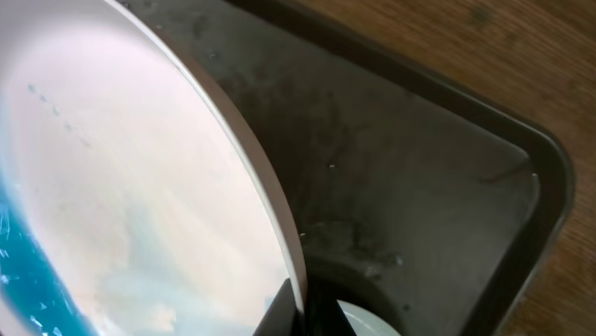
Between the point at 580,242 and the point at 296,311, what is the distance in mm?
265

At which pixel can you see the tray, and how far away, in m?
[421, 193], 0.228 m

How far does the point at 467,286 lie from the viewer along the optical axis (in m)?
0.24

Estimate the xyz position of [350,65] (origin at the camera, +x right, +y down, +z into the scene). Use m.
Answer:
(0.034, -0.066, 0.215)

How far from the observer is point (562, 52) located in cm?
21.9

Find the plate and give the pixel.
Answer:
[112, 193]

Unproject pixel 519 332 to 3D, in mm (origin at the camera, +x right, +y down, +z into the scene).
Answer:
(168, 125, 247)

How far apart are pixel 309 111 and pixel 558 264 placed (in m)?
0.21

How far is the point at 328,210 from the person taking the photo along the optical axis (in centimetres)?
22.9

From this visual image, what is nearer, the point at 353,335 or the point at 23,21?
the point at 353,335

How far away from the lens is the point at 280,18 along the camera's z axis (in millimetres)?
210

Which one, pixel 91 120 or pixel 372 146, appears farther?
pixel 372 146

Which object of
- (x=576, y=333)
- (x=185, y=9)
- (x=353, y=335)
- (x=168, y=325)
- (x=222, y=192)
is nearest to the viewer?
(x=353, y=335)

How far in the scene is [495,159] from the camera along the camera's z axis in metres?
0.23

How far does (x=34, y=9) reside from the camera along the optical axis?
0.336 ft

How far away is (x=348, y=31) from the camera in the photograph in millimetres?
213

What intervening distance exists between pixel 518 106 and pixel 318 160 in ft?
0.46

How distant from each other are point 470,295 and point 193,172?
0.23 metres

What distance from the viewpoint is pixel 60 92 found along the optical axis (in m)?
0.11
